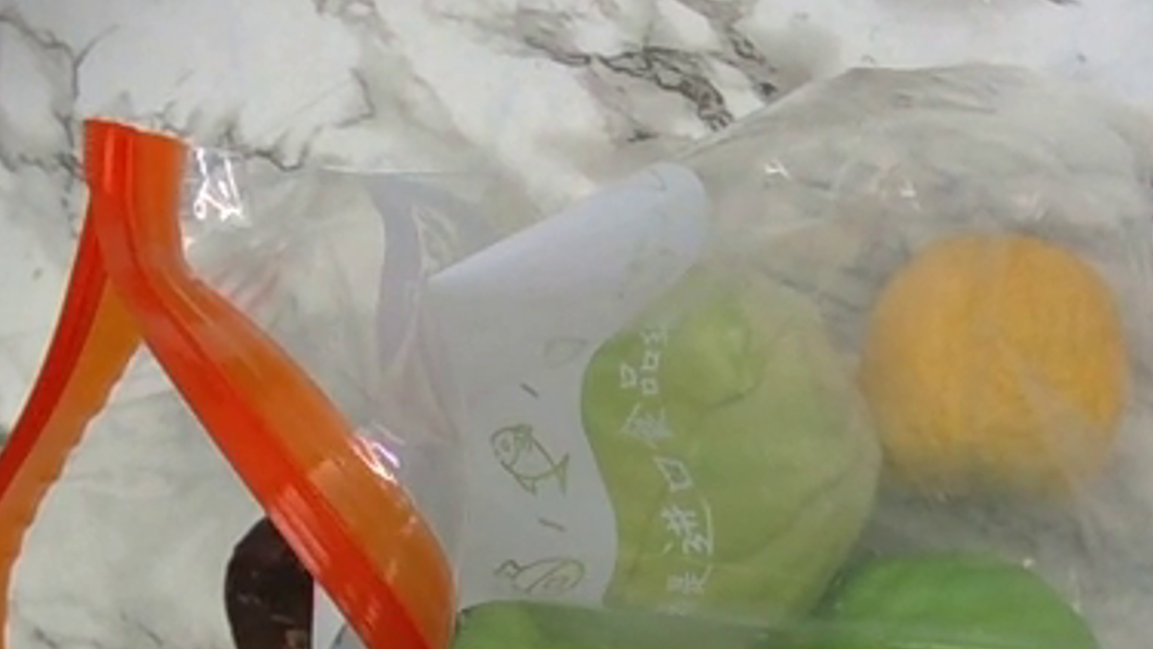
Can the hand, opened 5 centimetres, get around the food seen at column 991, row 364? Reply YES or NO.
NO
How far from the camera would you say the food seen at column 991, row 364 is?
Roughly 28.8 centimetres.
